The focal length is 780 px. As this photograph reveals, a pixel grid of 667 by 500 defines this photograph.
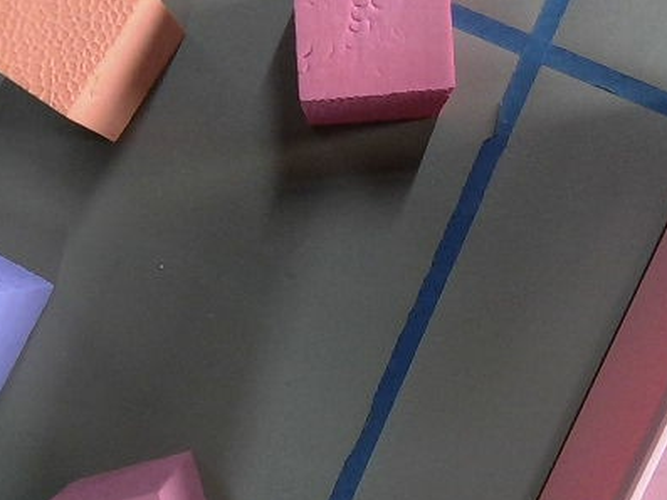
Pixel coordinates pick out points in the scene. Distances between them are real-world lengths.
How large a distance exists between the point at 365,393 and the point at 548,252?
10.6cm

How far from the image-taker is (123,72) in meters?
0.326

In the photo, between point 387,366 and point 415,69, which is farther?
point 387,366

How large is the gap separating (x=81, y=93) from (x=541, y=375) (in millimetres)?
232

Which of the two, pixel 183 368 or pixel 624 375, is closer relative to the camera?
pixel 624 375

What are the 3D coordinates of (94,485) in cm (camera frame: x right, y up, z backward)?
(-10.7, -10.5, -34.3)

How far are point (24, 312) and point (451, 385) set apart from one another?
19.5cm

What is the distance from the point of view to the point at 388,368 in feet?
1.175

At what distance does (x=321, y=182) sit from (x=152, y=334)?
0.106m

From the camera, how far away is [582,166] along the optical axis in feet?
1.168

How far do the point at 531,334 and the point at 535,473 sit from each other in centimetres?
6.5

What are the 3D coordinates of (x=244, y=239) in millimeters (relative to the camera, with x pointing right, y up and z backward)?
(-41, 5, -361)

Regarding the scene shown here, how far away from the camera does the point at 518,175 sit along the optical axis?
357 millimetres

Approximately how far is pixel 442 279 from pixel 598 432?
9.5 centimetres

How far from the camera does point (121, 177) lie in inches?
14.30

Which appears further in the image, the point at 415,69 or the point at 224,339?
the point at 224,339

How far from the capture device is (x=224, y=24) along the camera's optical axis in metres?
0.362

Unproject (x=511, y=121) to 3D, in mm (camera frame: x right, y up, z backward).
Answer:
(81, 58, -357)

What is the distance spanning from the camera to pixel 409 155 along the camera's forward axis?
1.178 feet

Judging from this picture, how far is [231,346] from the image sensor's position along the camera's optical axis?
361mm

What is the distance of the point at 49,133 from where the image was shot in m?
0.365
